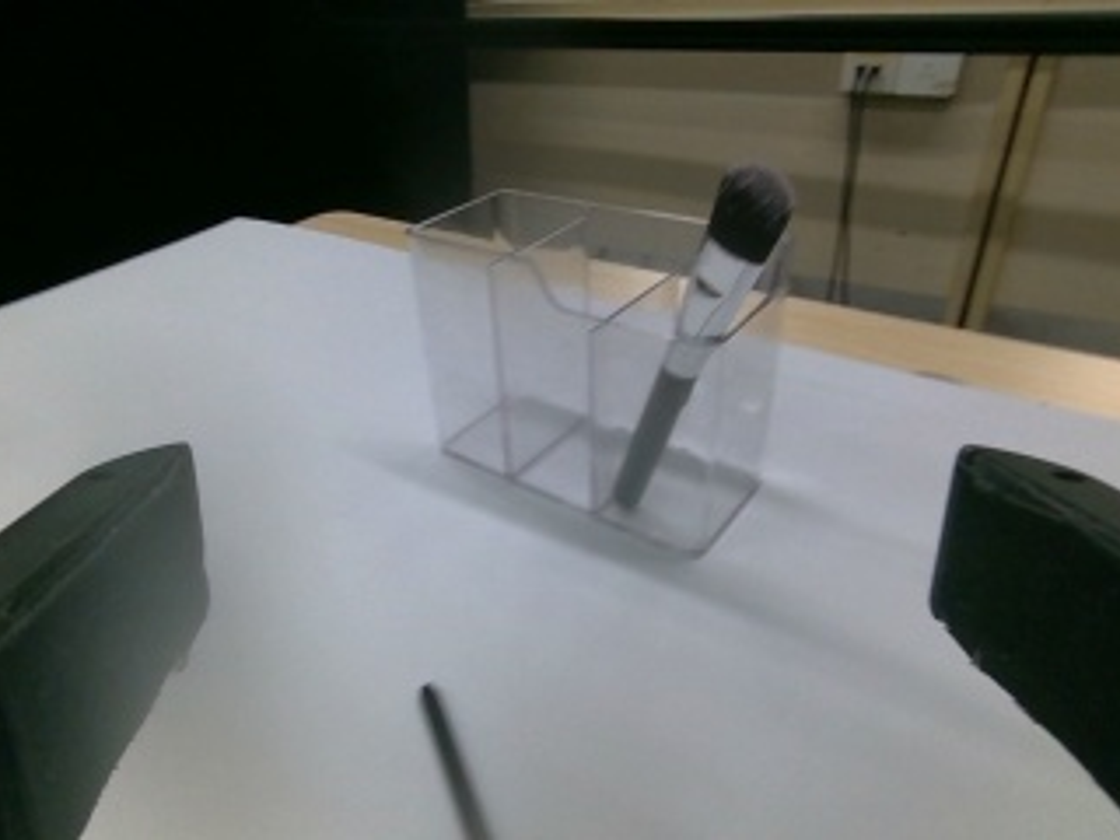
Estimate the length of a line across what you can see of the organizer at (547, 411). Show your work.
True span ≈ 13.2 cm
Edge pixels: (424, 343), (770, 398)
Span in pixels = sqrt((770 - 424)^2 + (398 - 343)^2) = 350 px
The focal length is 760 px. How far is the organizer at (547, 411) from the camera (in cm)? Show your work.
Depth = focal length * true span / span in pixels = 760 * 13.2 / 350 = 28.7 cm
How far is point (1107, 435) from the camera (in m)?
0.306
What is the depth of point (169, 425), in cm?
37.3
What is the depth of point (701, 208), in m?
1.517
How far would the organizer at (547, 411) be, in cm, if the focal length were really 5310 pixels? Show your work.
Depth = focal length * true span / span in pixels = 5310 * 13.2 / 350 = 200.3 cm
